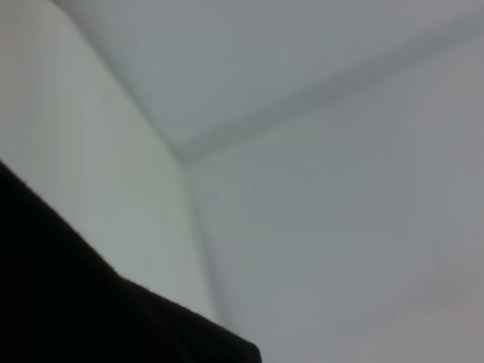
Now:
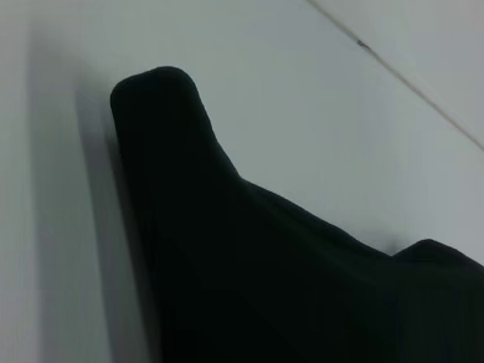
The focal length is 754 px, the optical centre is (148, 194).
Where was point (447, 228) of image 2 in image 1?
out of view
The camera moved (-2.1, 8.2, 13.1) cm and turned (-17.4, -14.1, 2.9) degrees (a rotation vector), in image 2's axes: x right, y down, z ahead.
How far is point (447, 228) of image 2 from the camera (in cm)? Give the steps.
Same point in image 1: out of view, so can't triangulate
Depth by eye ~ 46.7 cm
